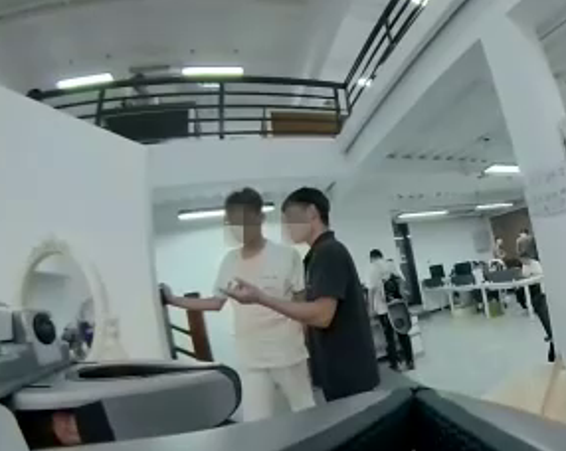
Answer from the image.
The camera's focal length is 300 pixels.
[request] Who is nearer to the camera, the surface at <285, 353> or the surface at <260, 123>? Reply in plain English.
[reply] Comparing the surface at <285, 353> and the surface at <260, 123>, the smaller distance from the camera belongs to the surface at <285, 353>.
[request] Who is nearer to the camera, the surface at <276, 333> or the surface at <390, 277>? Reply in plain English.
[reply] Comparing the surface at <276, 333> and the surface at <390, 277>, the smaller distance from the camera belongs to the surface at <276, 333>.
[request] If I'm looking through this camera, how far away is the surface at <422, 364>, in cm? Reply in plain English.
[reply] The distance from the camera to the surface at <422, 364> is 348 centimetres.
